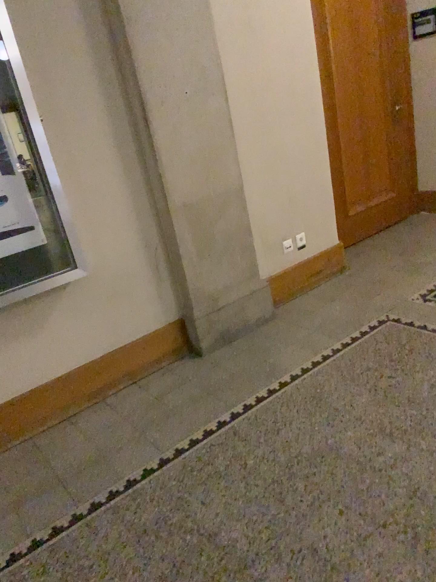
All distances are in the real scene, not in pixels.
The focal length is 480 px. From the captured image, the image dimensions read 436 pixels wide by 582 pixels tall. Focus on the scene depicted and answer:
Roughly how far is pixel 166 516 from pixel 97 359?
1073mm

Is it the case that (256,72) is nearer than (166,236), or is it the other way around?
(166,236)

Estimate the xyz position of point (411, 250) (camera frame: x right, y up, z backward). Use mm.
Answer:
(1565, 278, -3877)

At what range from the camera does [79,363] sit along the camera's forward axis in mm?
2586

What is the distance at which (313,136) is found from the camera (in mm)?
3270

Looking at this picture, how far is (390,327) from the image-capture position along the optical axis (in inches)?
110

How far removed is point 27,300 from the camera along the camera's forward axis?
2.36 meters

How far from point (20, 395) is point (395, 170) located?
3666 mm

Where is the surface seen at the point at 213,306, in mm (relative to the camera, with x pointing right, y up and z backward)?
(-21, -134, -2902)

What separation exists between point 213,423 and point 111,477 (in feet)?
1.68

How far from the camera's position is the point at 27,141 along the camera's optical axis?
216 cm

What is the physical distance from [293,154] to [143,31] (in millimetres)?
1281

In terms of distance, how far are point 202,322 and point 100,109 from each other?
130 cm

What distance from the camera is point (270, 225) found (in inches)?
126

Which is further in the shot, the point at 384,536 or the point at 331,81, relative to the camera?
the point at 331,81

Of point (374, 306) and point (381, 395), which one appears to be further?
point (374, 306)

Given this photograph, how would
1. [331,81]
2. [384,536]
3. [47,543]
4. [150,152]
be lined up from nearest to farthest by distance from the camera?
[384,536] < [47,543] < [150,152] < [331,81]

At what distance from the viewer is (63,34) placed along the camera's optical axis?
226 centimetres

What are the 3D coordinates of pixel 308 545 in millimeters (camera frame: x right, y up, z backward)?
(297, -842, -1553)

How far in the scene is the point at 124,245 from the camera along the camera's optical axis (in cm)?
263

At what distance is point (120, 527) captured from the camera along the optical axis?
5.83ft

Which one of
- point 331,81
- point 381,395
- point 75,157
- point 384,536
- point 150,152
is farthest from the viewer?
point 331,81

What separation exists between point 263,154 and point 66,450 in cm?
207
